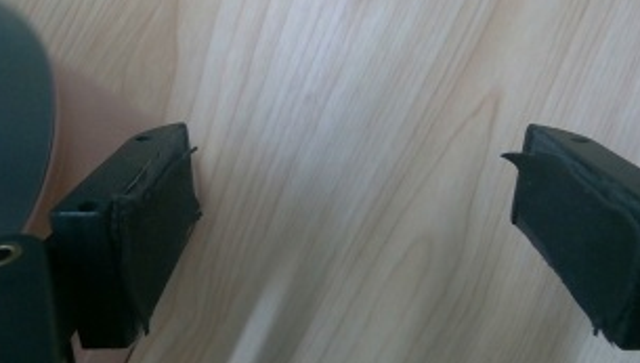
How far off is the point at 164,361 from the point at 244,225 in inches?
2.19

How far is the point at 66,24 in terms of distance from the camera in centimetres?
19.8

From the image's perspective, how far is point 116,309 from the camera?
75 millimetres

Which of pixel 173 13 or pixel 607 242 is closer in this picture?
pixel 607 242

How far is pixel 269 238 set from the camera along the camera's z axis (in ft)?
0.521

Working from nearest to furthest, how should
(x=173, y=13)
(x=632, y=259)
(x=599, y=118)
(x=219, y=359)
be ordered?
(x=632, y=259)
(x=599, y=118)
(x=219, y=359)
(x=173, y=13)

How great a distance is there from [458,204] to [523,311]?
0.117 feet

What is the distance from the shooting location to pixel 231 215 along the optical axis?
164 millimetres

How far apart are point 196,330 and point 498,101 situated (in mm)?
128

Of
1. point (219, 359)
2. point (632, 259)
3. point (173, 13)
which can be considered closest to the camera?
point (632, 259)

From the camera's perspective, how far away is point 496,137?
0.142 m

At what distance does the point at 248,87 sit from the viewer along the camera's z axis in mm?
168

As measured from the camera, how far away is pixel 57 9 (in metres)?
0.201

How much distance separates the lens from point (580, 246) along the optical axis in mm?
84

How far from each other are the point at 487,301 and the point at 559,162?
0.062 metres

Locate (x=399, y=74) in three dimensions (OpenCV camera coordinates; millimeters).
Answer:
(27, -36, 153)

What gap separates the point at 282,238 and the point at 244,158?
32 millimetres

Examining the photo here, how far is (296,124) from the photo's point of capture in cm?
16.1

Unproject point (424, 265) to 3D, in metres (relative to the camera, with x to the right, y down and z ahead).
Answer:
(0.033, 0.026, 0.144)

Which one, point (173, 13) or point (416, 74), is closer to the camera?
point (416, 74)

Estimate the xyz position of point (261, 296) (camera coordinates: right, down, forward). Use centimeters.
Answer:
(-2.0, 3.9, 15.7)

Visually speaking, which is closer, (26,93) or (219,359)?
(26,93)

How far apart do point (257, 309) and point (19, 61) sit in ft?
0.343
